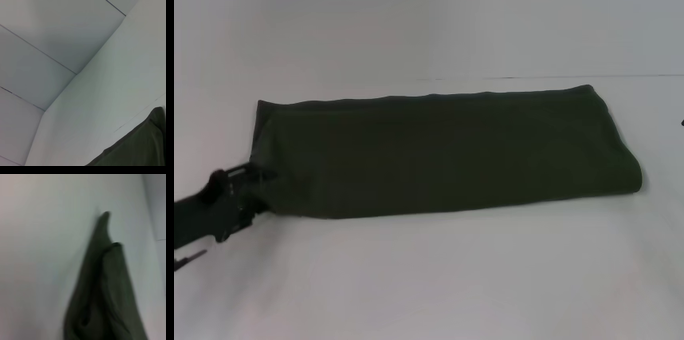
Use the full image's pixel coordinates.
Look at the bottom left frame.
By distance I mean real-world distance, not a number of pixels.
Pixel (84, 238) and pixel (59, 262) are 7.1 centimetres apart.
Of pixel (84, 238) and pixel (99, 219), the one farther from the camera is pixel (99, 219).
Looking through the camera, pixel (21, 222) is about 15.1 centimetres away.
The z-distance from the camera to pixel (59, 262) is 19.4 centimetres.
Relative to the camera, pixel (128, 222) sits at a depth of 51.9 centimetres.
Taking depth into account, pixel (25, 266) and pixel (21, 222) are 3.2 centimetres apart.
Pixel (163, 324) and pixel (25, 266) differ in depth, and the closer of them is pixel (25, 266).
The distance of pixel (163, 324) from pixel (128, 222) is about 61.4 centimetres.
